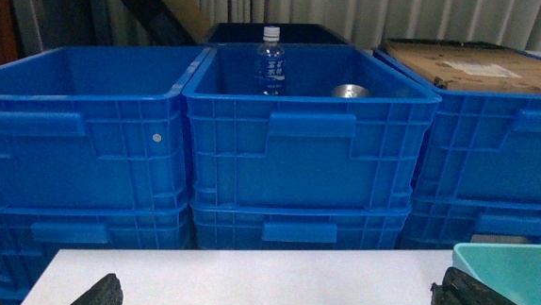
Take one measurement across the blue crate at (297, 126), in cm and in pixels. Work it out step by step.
Actual size ~ 29.4 cm
Opposite edges: (192, 124), (426, 129)
Size in the image = sqrt((426 - 192)**2 + (129 - 124)**2) = 234 px
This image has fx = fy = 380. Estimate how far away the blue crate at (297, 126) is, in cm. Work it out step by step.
Distance from the camera = focal length * actual size / size in the image = 380 * 29.4 / 234 = 47.7 cm
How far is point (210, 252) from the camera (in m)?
0.53
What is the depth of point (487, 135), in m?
0.51
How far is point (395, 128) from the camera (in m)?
0.47
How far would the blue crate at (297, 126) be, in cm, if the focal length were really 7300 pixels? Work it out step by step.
Distance from the camera = focal length * actual size / size in the image = 7300 * 29.4 / 234 = 917.2 cm
